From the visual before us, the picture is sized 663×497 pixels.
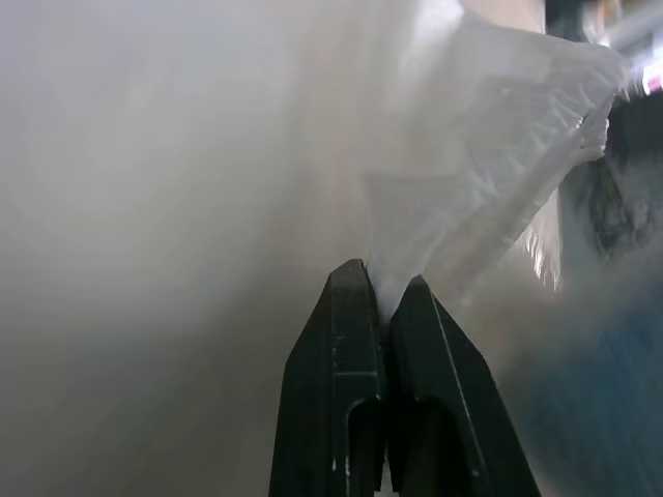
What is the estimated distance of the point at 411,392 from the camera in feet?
0.192

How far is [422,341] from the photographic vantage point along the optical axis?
0.212 ft

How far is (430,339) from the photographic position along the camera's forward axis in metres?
0.065

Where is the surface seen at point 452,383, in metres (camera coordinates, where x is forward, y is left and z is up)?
(0.059, -0.018, -0.020)

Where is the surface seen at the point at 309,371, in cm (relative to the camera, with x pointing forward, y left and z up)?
(6.0, 0.3, -1.8)

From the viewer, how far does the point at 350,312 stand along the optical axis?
0.220ft

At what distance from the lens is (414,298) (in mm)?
71

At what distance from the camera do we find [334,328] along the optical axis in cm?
6.5

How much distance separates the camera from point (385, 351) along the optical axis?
0.067 m

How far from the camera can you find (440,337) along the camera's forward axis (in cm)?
6.6

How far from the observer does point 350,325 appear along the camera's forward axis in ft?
0.213
